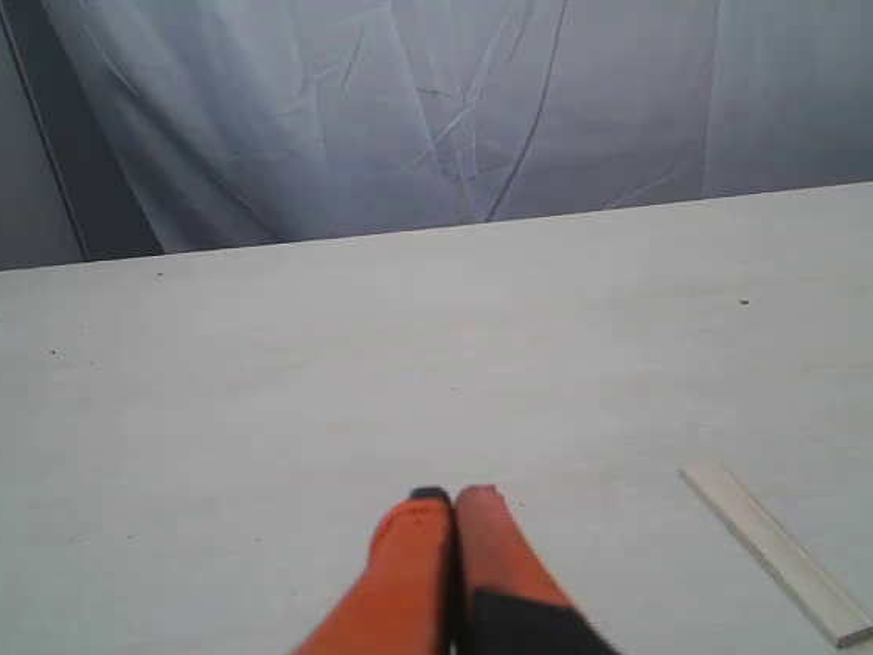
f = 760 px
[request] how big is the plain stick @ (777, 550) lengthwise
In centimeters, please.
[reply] about 11.2 centimeters
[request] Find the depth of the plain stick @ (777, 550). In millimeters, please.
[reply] about 344 millimeters
